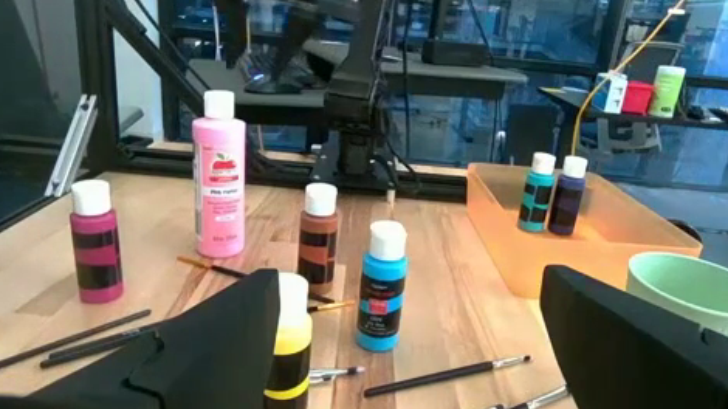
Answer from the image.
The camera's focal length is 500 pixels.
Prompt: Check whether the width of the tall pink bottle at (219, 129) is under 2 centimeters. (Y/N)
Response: N

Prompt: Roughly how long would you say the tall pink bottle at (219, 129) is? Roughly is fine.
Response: about 16 centimeters

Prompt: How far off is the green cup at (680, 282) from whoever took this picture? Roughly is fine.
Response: about 35 centimeters

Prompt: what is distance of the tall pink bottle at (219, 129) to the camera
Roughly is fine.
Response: about 47 centimeters

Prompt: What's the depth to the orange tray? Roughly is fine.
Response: about 60 centimeters

